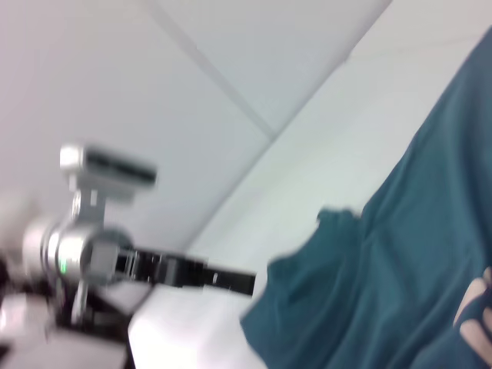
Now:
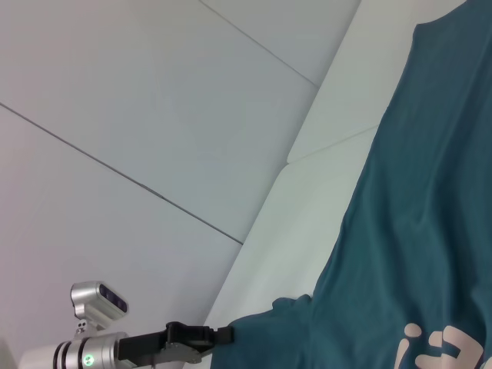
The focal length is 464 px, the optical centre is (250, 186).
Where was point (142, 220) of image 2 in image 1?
[176, 90]
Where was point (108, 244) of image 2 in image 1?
[136, 106]
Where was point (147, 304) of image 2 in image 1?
[165, 177]
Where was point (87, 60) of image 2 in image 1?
out of view
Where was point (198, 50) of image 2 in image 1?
out of view
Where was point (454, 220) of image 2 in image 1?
out of view
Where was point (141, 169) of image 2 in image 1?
[185, 33]
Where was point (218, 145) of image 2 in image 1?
[274, 26]
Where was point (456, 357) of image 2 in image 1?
out of view
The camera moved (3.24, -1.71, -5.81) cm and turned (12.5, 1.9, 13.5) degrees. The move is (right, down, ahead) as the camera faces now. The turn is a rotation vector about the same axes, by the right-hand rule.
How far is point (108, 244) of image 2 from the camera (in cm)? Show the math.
In image 1: (136, 106)
Lens distortion: small
With the camera's turn undone = (136, 106) rotated by (-12.5, -1.9, -13.5) degrees = (117, 237)
Disparity in x = 117 − 108 = 9 px, too small to triangulate
Estimated depth ≈ 85.8 cm
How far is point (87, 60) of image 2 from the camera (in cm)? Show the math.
In image 1: out of view, so can't triangulate
Estimated depth ≈ 87.3 cm
